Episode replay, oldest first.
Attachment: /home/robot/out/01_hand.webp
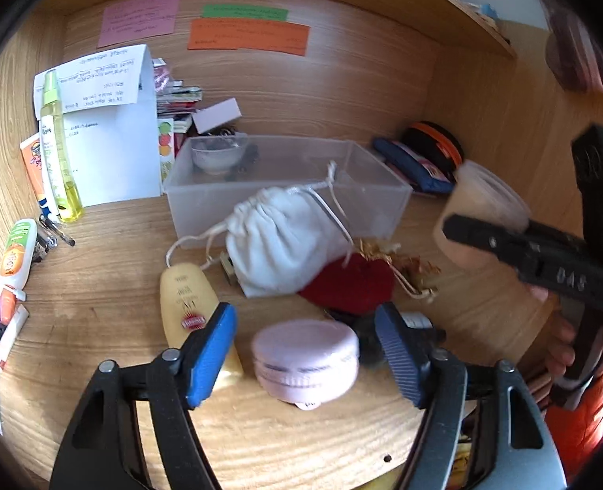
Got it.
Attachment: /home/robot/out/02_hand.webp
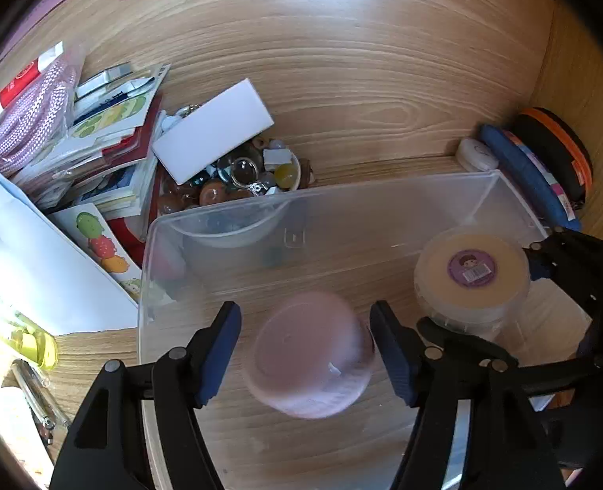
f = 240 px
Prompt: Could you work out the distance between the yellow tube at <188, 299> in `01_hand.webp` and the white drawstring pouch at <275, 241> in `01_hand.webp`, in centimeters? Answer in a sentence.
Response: The white drawstring pouch at <275, 241> in `01_hand.webp` lies at a distance from the yellow tube at <188, 299> in `01_hand.webp` of about 7.9 cm.

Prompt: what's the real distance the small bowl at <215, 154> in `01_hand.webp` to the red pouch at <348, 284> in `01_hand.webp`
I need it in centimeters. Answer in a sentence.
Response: The red pouch at <348, 284> in `01_hand.webp` lies at a distance from the small bowl at <215, 154> in `01_hand.webp` of about 25.9 cm.

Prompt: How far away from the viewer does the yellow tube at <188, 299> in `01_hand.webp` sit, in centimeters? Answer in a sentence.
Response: The yellow tube at <188, 299> in `01_hand.webp` sits 16.3 cm from the camera.

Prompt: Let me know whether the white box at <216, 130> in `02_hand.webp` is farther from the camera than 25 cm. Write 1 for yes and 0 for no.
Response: 0

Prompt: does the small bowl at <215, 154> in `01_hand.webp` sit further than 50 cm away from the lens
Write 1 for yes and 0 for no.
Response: 0

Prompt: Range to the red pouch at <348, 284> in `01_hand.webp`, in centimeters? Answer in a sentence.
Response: The camera depth at the red pouch at <348, 284> in `01_hand.webp` is 20.7 cm.

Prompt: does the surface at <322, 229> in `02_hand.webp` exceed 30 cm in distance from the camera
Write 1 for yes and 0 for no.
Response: 0

